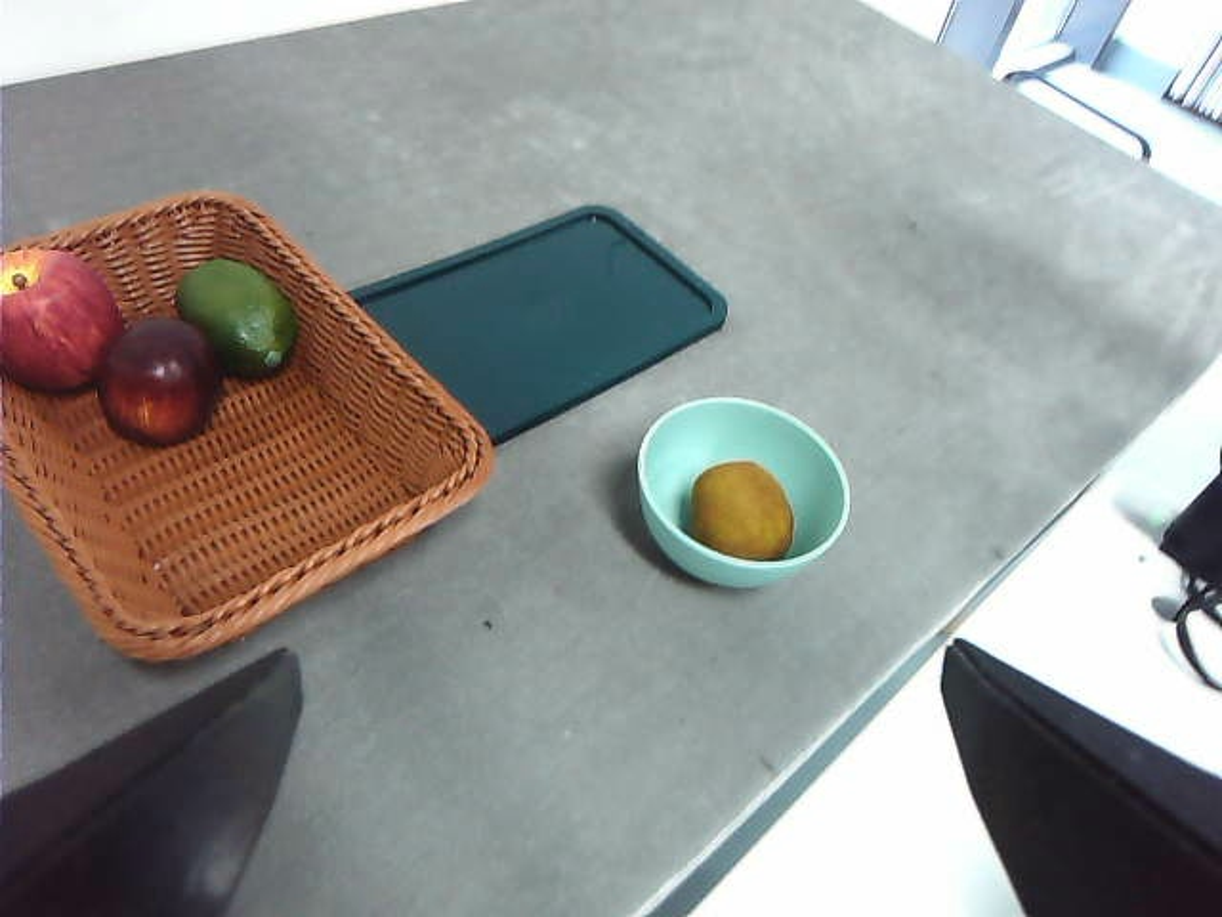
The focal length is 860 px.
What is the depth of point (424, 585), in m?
0.463
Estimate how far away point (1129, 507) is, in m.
0.594
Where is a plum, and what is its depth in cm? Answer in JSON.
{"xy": [159, 379], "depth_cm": 45.0}
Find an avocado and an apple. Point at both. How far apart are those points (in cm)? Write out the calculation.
Avocado: at (239, 316), depth ≈ 49.1 cm
Apple: at (56, 318), depth ≈ 45.2 cm
Offset in the image plane ≈ 7.8 cm
Depth offset = 49.1 − 45.2 = 3.9 cm
Total distance = √(offset in the image plane² + depth offset²) = √(7.8² + 3.9²) = 8.7 cm
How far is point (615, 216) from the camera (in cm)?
71.1
